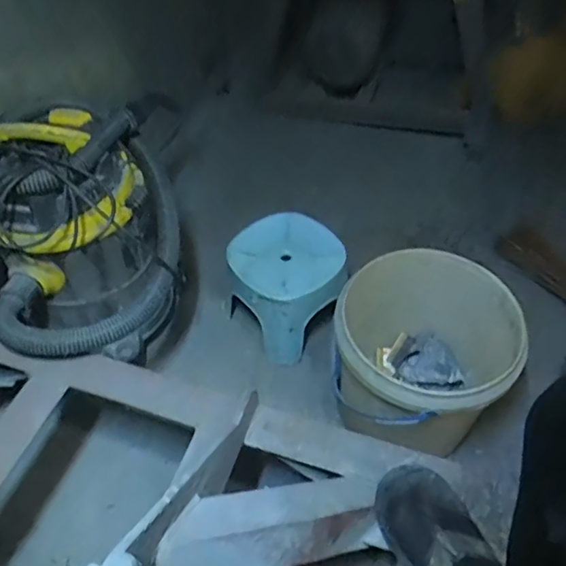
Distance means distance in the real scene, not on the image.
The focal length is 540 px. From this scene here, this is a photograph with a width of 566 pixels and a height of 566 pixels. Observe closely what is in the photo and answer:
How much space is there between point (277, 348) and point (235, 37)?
93.2 cm

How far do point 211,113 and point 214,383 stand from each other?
2.973ft

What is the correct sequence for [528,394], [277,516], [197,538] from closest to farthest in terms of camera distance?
[197,538] < [277,516] < [528,394]

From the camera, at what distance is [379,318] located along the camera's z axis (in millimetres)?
1004

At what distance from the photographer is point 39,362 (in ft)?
2.558

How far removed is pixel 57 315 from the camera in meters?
1.003

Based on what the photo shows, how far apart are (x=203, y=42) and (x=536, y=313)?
1.162m

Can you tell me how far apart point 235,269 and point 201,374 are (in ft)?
0.743

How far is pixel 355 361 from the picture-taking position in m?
0.769

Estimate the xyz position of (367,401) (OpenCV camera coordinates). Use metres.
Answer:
(0.124, 0.174, 0.794)

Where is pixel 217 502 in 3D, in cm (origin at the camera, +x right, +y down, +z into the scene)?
(-7.0, 23.3, 57.2)

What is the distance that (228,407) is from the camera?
2.338 feet

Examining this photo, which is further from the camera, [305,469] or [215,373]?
[215,373]

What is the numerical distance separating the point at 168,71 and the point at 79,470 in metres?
1.198

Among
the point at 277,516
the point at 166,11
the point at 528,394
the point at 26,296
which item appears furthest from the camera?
the point at 166,11

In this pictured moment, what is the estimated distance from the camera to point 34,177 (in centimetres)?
80.1

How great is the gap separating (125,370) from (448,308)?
53.7 cm

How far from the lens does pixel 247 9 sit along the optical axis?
55.35 inches

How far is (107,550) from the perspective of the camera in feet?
2.915

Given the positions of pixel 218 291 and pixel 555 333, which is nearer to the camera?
pixel 555 333

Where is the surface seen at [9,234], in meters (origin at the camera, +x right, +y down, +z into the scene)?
(-0.428, -0.076, 0.841)

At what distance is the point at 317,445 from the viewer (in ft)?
2.306
